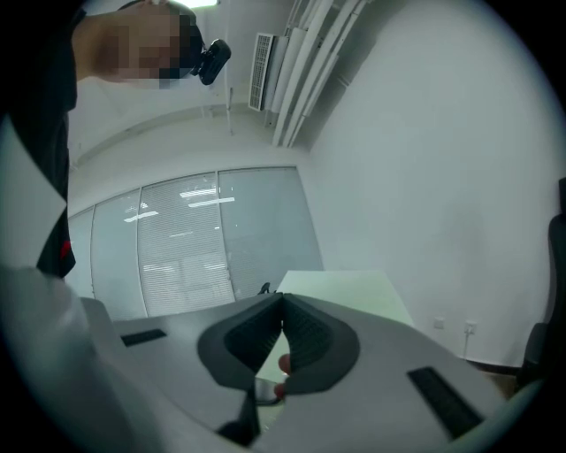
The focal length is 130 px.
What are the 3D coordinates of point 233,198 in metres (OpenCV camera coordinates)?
(-0.605, -0.338, 1.482)

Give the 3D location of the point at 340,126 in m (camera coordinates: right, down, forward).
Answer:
(0.614, -1.120, 1.215)

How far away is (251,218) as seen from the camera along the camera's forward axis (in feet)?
4.848

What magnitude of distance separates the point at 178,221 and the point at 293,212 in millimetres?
1346

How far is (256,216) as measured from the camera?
1502 millimetres

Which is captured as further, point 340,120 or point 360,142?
point 340,120

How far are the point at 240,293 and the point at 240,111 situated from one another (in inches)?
109.37

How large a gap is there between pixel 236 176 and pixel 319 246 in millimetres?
1349

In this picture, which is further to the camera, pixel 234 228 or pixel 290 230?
pixel 290 230

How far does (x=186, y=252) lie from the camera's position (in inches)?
47.19

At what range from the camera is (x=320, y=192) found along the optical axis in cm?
179.6

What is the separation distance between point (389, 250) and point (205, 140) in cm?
257.0

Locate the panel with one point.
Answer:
[350,287]

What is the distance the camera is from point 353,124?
105.2 centimetres

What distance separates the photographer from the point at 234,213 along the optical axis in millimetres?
1442

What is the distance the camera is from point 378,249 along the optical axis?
106.9cm

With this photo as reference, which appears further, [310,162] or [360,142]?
[310,162]

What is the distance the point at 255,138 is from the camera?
176.0cm
